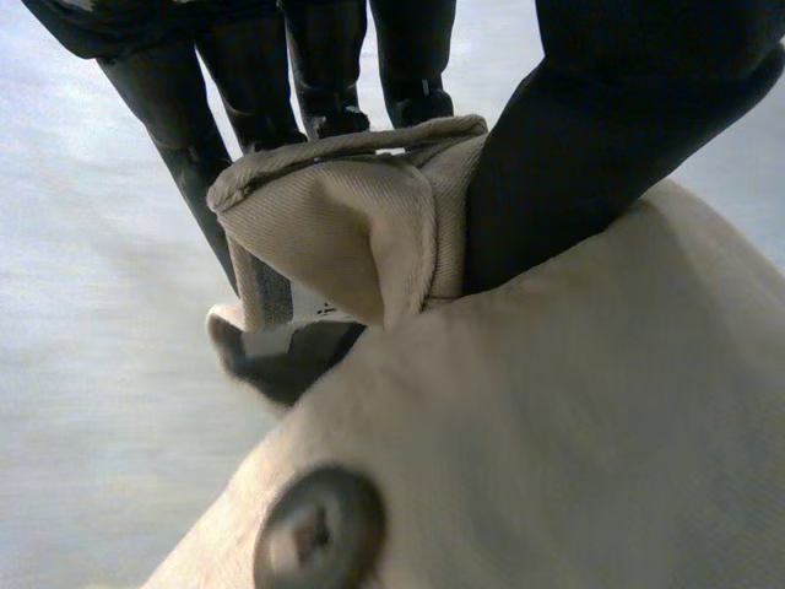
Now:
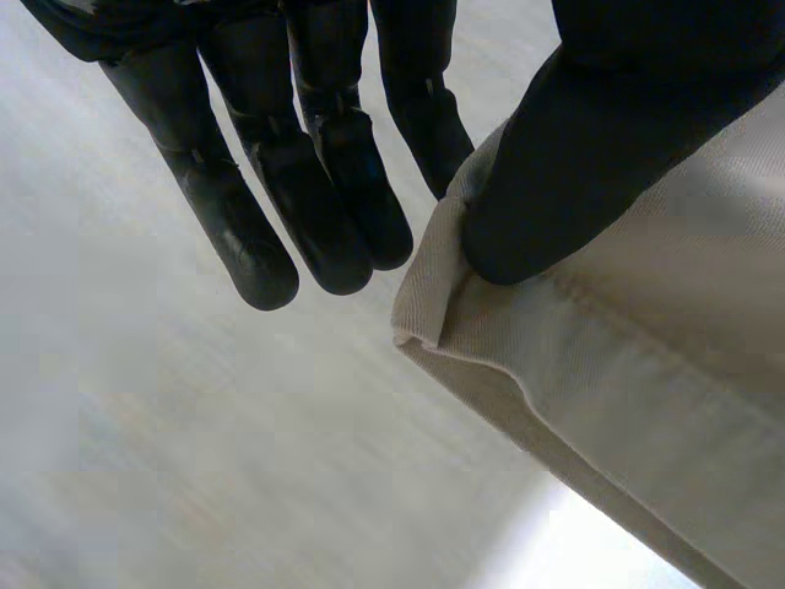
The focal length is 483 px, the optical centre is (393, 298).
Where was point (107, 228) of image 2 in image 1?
[83, 415]
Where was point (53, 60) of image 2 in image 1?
[75, 255]
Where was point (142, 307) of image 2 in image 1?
[99, 502]
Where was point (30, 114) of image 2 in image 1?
[40, 301]
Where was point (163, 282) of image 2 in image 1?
[126, 477]
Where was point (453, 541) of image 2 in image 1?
out of view
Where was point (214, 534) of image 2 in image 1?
out of view
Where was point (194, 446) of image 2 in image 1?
out of view
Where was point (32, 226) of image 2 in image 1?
[10, 408]
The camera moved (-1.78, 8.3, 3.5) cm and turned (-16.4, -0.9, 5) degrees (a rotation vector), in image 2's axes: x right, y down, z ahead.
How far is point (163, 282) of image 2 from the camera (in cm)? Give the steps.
Same point in image 1: (126, 477)
Lens distortion: small
Without the rotation = (126, 477) rotated by (16.4, 0.9, -5) degrees = (162, 351)
Disparity in y = 351 − 282 = 69 px
Pixels from centre = 351 − 298 = 53 px
Depth = (focal length × move down − pixels from centre × move ahead) / disparity = (483 × 8.3 − 53 × 3.5) / 69 = (4008.9 − 185.5) / 69 = 3823.4 / 69 = 55.4 cm
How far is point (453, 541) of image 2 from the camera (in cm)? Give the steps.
Same point in image 1: out of view, so can't triangulate
Depth by eye ≈ 55.4 cm
